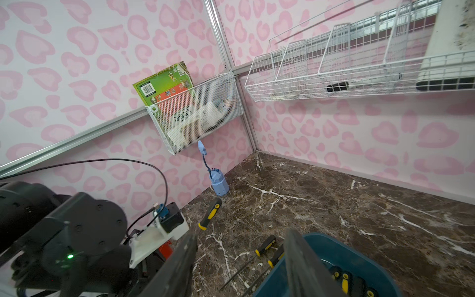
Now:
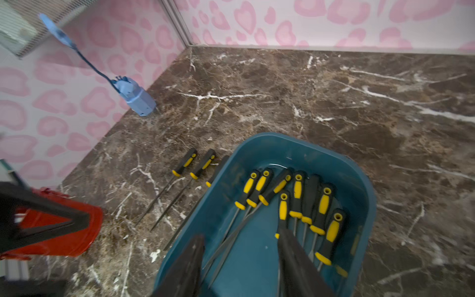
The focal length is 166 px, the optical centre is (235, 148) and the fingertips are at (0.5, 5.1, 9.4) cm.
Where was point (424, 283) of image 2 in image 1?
out of view
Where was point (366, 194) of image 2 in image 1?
out of view
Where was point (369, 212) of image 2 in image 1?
out of view
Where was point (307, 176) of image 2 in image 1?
[353, 277]
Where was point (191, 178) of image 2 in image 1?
[255, 255]
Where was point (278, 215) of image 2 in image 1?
out of view
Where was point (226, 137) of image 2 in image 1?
[284, 228]
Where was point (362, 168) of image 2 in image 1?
[402, 284]
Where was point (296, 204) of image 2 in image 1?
out of view
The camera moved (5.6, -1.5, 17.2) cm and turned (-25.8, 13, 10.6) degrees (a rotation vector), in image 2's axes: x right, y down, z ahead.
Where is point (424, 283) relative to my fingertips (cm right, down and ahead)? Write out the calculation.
Match in image 1: out of view, so can't triangulate
Depth by eye ≈ 16.4 cm
Right of the camera ≈ 18.7 cm
Down from the camera ≈ 12.4 cm
From the fingertips = (right, down, depth) - fingertips = (18.7, 12.4, 16.4) - (0.5, 5.1, 9.4) = (18.2, 7.3, 7.0) cm
If I closed now, would that point be between the fingertips? no
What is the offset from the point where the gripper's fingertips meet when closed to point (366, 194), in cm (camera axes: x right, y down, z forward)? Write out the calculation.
Match in image 1: out of view, so can't triangulate
Depth by eye ≈ 16.2 cm
Right of the camera ≈ 12.8 cm
Down from the camera ≈ 4.2 cm
From the fingertips = (right, down, depth) - fingertips = (12.8, 4.2, 16.2) - (0.5, 5.1, 9.4) = (12.3, -0.9, 6.8) cm
If I closed now, would that point be between the fingertips? no
